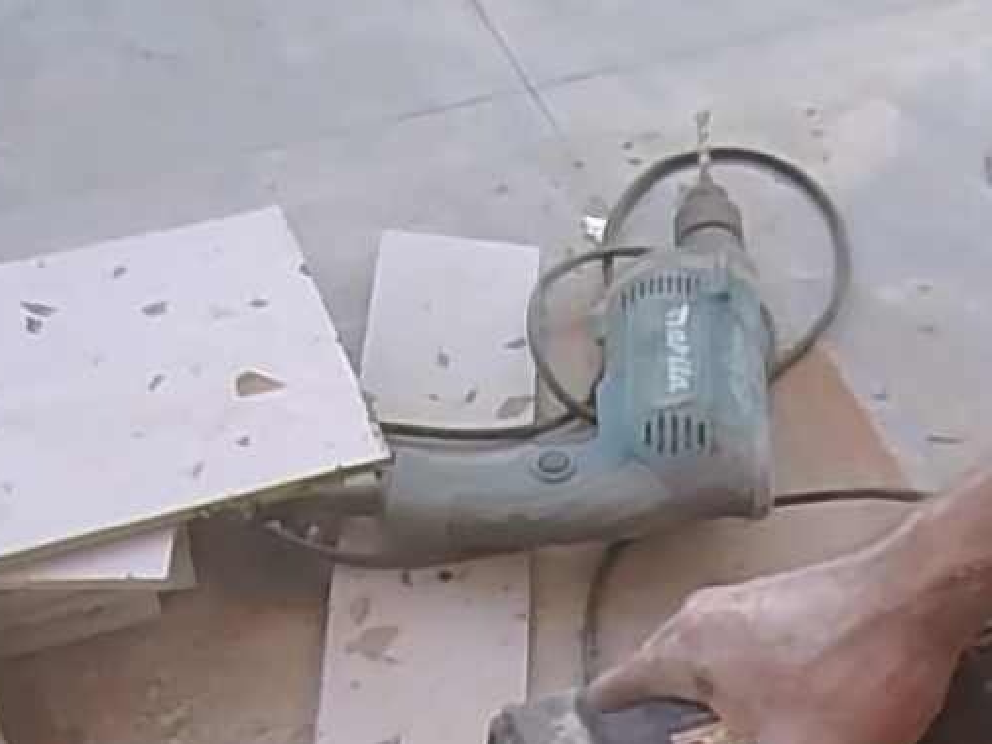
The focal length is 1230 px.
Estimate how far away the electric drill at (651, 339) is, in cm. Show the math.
Edge pixels: (389, 535), (740, 217)
True size ≈ 26.4 cm
Size in pixels = √((740 - 389)² + (535 - 217)²) = 474 px
Depth = focal length · true size / size in pixels = 1230 · 26.4 / 474 = 68.5 cm
